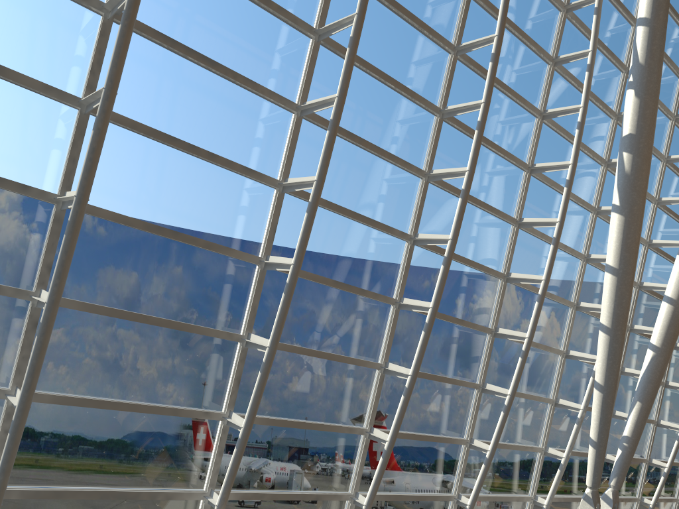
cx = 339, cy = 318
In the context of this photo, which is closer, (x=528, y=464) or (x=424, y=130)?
(x=424, y=130)

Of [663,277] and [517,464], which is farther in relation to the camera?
[663,277]

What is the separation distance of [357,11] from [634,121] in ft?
20.0

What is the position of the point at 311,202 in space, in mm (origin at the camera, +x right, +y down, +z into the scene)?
(-362, -1486, 7518)

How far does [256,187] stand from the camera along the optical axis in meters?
8.09

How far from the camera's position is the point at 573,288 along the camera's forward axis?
43.5 feet

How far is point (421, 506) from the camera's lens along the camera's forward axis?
11.0 metres

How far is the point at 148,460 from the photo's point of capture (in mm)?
7605

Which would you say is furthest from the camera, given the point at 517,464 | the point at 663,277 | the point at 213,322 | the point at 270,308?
the point at 663,277

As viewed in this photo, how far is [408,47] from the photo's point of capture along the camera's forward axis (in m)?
9.46

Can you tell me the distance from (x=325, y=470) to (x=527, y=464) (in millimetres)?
5678

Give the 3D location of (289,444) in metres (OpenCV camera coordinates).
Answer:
(-0.77, 1.93, 8.94)

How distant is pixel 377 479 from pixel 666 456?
479 inches

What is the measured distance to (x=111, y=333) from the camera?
713 centimetres

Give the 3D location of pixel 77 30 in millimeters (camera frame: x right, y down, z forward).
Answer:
(-2923, -3209, 6515)

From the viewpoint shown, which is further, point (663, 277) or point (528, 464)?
point (663, 277)

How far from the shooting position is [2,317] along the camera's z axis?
21.0ft

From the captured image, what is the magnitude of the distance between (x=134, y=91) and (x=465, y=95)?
234 inches

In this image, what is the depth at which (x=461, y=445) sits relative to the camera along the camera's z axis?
11473 mm

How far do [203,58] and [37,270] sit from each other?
10.8 ft

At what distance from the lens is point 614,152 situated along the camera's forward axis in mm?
13644

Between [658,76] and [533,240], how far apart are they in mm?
3630

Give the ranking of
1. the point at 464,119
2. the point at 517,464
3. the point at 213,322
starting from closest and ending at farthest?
the point at 213,322 → the point at 464,119 → the point at 517,464
